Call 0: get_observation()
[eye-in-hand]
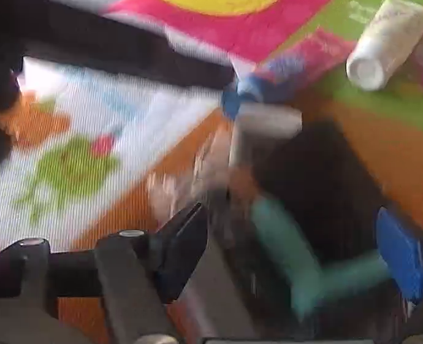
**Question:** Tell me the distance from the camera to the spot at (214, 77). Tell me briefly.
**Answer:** The spot at (214, 77) sits 17.5 centimetres from the camera.

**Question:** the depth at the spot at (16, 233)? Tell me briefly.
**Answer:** The depth of the spot at (16, 233) is 23.6 centimetres.

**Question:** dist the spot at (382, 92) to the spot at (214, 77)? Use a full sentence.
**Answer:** Taking depth into account, the spot at (382, 92) and the spot at (214, 77) are 15.8 centimetres apart.

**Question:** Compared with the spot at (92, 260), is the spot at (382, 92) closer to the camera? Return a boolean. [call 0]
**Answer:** False

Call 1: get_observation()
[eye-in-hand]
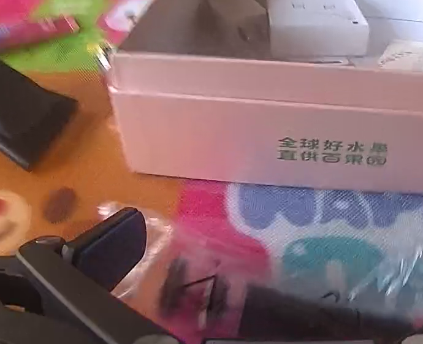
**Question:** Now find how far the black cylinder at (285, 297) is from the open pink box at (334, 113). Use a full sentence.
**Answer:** The actual distance between the open pink box at (334, 113) and the black cylinder at (285, 297) is close to 7.9 centimetres.

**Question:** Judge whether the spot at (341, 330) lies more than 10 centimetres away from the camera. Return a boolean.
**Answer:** True

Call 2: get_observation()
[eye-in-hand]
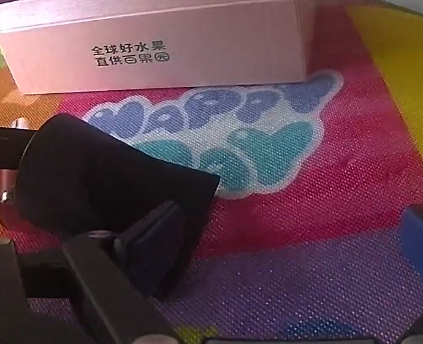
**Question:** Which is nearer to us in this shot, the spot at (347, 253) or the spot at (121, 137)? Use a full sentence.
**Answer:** Out of the spot at (347, 253) and the spot at (121, 137), closest to the camera is the spot at (347, 253).

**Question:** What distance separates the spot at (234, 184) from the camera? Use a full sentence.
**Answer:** Seen from the camera, the spot at (234, 184) lies at a depth of 19.9 centimetres.

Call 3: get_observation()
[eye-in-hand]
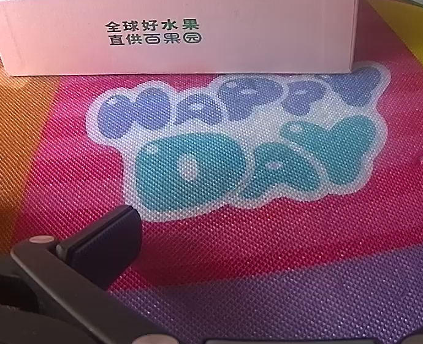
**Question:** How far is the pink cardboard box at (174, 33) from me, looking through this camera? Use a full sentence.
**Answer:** From where the picture was taken, the pink cardboard box at (174, 33) is about 21.6 centimetres away.

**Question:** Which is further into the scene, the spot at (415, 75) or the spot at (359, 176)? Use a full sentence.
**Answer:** Seen from the camera, of the spot at (415, 75) and the spot at (359, 176) the further one is the spot at (415, 75).

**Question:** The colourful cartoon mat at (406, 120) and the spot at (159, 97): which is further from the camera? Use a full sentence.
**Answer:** Of the colourful cartoon mat at (406, 120) and the spot at (159, 97), the one sitting further away is the spot at (159, 97).

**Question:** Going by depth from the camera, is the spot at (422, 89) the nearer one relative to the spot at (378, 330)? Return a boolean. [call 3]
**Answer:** False

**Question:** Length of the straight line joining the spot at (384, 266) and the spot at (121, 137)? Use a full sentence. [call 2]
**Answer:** The distance from the spot at (384, 266) to the spot at (121, 137) is 15.1 centimetres.

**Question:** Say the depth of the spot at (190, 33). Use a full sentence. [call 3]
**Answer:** Along the camera's viewing axis, the spot at (190, 33) is 21.5 centimetres out.

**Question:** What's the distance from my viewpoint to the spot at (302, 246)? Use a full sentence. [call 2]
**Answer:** Relative to the camera, the spot at (302, 246) sits at a depth of 16.7 centimetres.

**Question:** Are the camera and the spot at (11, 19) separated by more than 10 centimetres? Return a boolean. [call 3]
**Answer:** True

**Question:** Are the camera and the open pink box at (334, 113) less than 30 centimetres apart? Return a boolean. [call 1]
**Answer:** True

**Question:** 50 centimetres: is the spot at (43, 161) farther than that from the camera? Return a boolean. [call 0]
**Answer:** False

